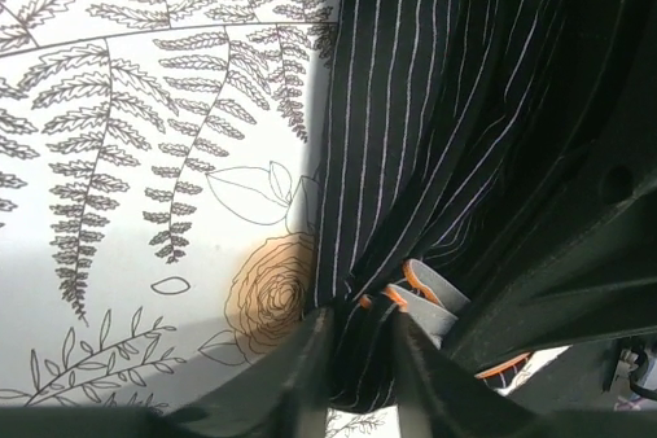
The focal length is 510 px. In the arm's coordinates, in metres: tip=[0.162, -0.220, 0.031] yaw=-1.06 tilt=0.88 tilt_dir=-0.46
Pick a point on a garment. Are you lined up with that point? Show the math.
Garment: at (449, 29)
Where the gripper would land if it went straight down: (361, 322)
Gap right in the image: about 0.035 m
Gap up in the image: about 0.079 m
Image right, in the arm's axes = (cos(yaw), sin(yaw)) = (cos(-1.06), sin(-1.06)) = (0.489, -0.872)
Image up, in the arm's axes = (-sin(yaw), cos(yaw)) = (0.872, 0.489)
Move = gap right * image right + gap up * image up = 0.035 * (0.489, -0.872) + 0.079 * (0.872, 0.489) = (0.086, 0.008) m
Target = tip + move = (0.162, -0.220) + (0.086, 0.008) = (0.248, -0.212) m
Distance to move = sqrt(0.086^2 + 0.008^2) = 0.086 m
Lined up (within 0.02 m)? 0.086 >= 0.02, so no
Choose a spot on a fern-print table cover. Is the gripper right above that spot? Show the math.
Fern-print table cover: at (144, 82)
Where the gripper would land if it went straight down: (361, 322)
Gap right in the image: about -0.045 m
Gap up in the image: about 0.069 m
Image right, in the arm's axes = (cos(yaw), sin(yaw)) = (cos(-1.06), sin(-1.06)) = (0.489, -0.872)
Image up, in the arm's axes = (-sin(yaw), cos(yaw)) = (0.872, 0.489)
Move = gap right * image right + gap up * image up = -0.045 * (0.489, -0.872) + 0.069 * (0.872, 0.489) = (0.038, 0.073) m
Target = tip + move = (0.162, -0.220) + (0.038, 0.073) = (0.200, -0.147) m
Distance to move = sqrt(0.038^2 + 0.073^2) = 0.082 m
Lined up (within 0.02 m)? 0.082 >= 0.02, so no
